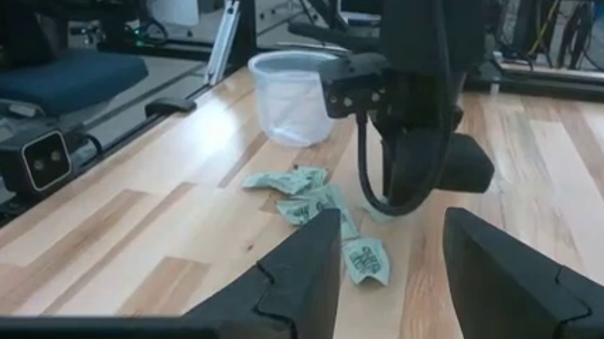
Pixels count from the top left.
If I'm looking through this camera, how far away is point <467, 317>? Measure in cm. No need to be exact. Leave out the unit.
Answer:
9
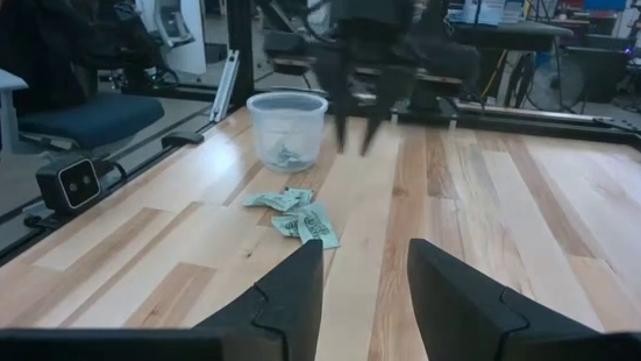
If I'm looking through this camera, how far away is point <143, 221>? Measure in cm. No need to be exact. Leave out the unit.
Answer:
39
